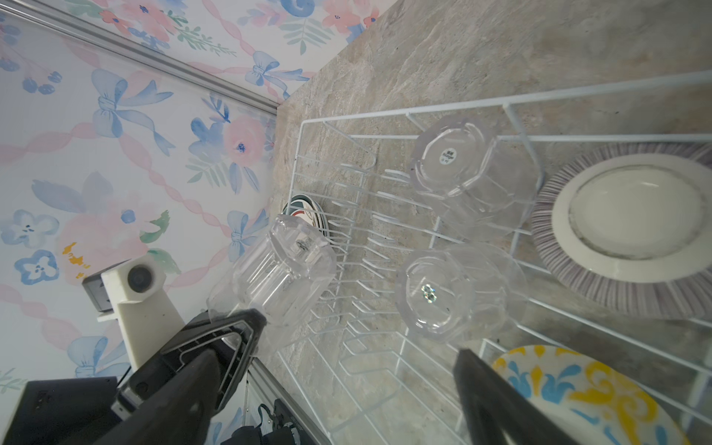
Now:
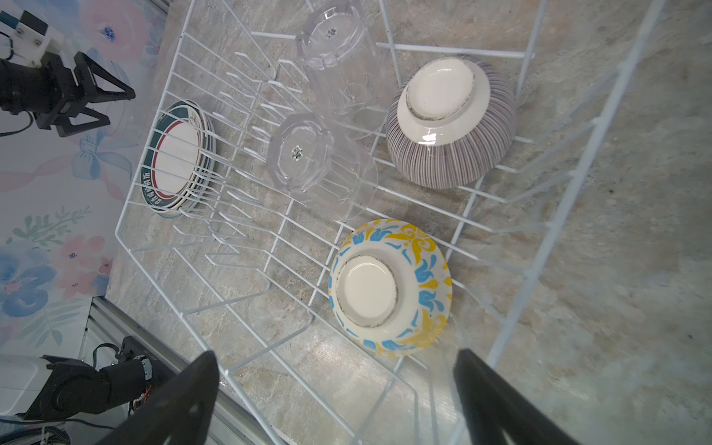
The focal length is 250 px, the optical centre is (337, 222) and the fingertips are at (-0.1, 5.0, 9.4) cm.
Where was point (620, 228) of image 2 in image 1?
out of view
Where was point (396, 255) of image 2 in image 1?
[595, 435]
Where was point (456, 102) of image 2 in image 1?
[671, 234]
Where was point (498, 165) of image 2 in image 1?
out of view
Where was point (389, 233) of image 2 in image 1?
[572, 390]
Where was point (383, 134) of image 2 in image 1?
[526, 232]
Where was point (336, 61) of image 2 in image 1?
[460, 190]
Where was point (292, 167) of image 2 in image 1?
[427, 309]
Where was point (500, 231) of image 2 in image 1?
out of view
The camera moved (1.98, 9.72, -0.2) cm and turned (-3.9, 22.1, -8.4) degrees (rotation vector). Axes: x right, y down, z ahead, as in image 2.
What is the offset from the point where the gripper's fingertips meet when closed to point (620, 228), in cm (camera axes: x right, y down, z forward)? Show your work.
Match in image 1: out of view, so can't triangulate
Estimated depth ≈ 19.2 cm
Right of the camera ≈ 21.9 cm
Down from the camera ≈ 0.4 cm
From the fingertips = (right, down, depth) - fingertips = (21.9, 0.4, 19.2) - (-0.1, 5.0, 9.4) = (22.0, -4.6, 9.8) cm
Between the fingers? no
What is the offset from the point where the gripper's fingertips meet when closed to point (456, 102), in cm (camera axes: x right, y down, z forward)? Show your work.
Match in image 1: (671, 234)
Lens distortion: small
Corrected for the turn = (671, 234) rotated by (3.9, -22.1, 8.4) degrees = (485, 244)
Parallax in y = 244 - 102 = 142 px
Pixels from centre = 244 - 222 = 22 px
Depth = (focal length · move down - pixels from centre · move ahead) / parallax = (250 · 9.72 - 22 · (-0.2)) / 142 = (2430 - (-4.4)) / 142 = 2434.4 / 142 = 17.1 cm
Right of the camera ≈ 8.2 cm
Down from the camera ≈ -7.7 cm
From the fingertips = (right, down, depth) - fingertips = (8.2, -7.7, 17.1) - (-0.1, 5.0, 9.4) = (8.3, -12.7, 7.7) cm
Between the fingers? no
